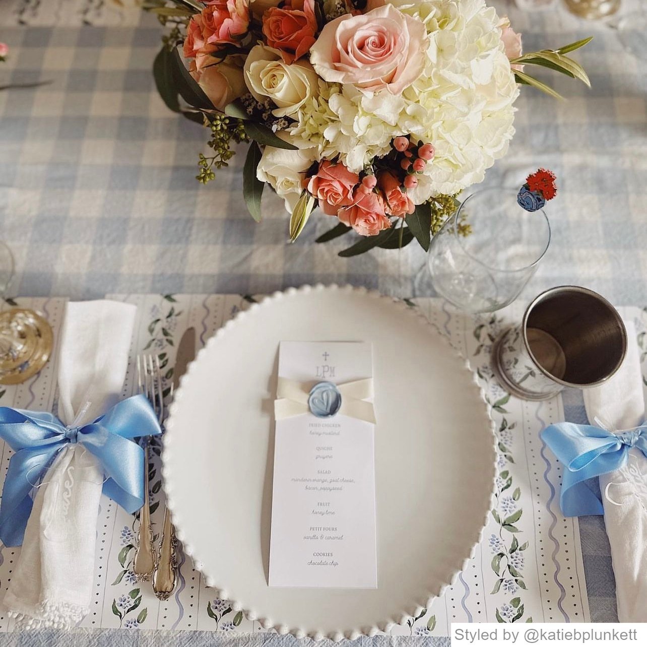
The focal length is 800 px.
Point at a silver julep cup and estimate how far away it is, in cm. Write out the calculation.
Pixel: (561, 345)
Endpoints: (496, 376), (619, 315)
Size in the image = sqrt((619 - 496)^2 + (376 - 315)^2) = 137 px
True size ≈ 12.6 cm
Distance = focal length * true size / size in the image = 800 * 12.6 / 137 = 73.6 cm
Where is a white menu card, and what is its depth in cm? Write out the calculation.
Pixel: (323, 477)
Endpoints: (323, 586), (325, 343)
Size in the image = sqrt((325 - 323)^2 + (586 - 343)^2) = 243 px
True size ≈ 21.5 cm
Distance = focal length * true size / size in the image = 800 * 21.5 / 243 = 70.8 cm
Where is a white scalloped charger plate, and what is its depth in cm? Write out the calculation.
Pixel: (406, 459)
Endpoints: (166, 436), (492, 482)
Size in the image = sqrt((492 - 166)^2 + (482 - 436)^2) = 329 px
True size ≈ 29.4 cm
Distance = focal length * true size / size in the image = 800 * 29.4 / 329 = 71.5 cm
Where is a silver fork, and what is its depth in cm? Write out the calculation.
Pixel: (146, 529)
Endpoints: (144, 580), (152, 357)
Size in the image = sqrt((152 - 144)^2 + (580 - 357)^2) = 223 px
True size ≈ 20.8 cm
Distance = focal length * true size / size in the image = 800 * 20.8 / 223 = 74.6 cm
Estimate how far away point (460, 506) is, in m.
0.693
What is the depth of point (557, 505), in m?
0.724
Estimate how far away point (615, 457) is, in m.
0.706
